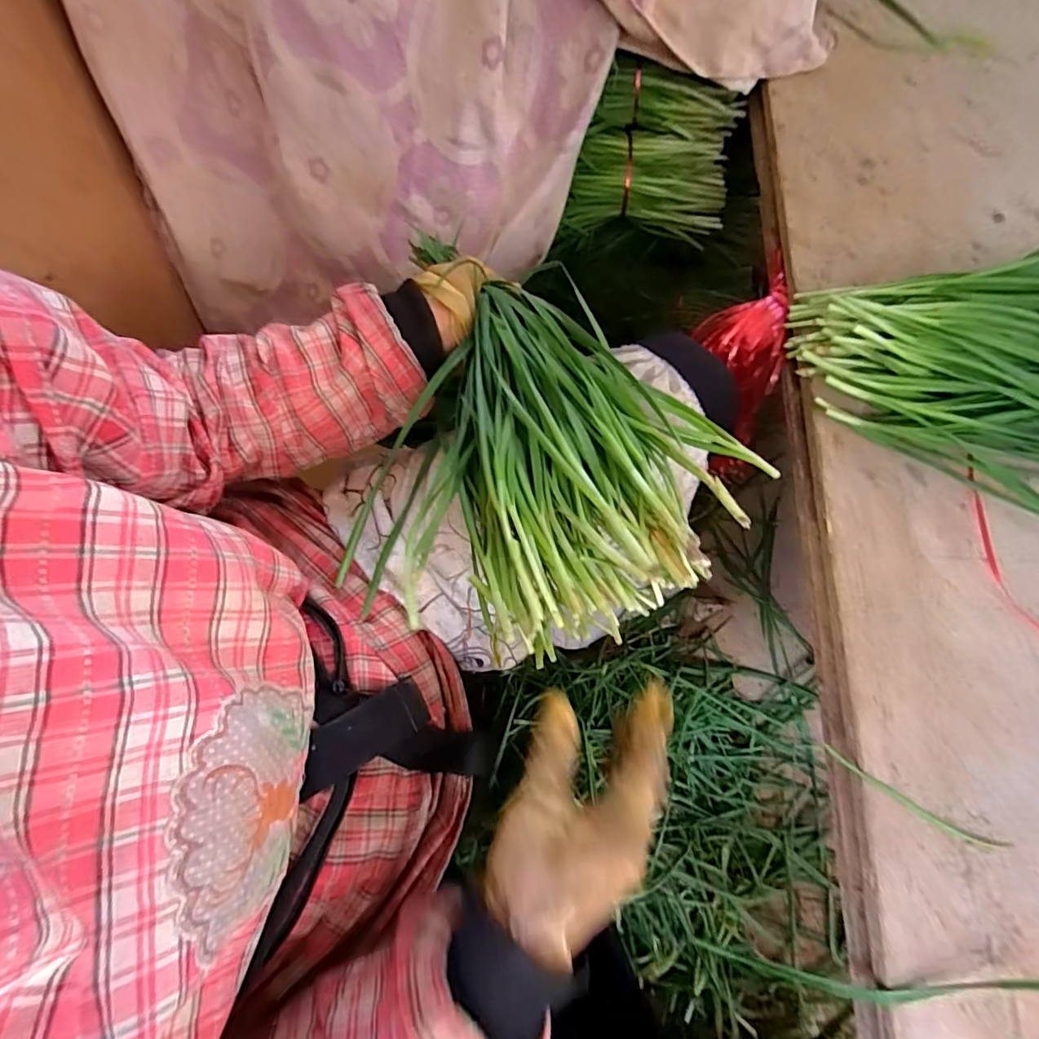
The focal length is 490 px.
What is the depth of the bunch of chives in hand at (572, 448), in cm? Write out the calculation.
Edge pixels: (592, 315), (410, 619)
True span ≈ 22.2 cm
Apparent span = √((592 - 410)² + (619 - 315)²) = 354 px
Distance = focal length × true span / apparent span = 490 × 22.2 / 354 = 30.7 cm
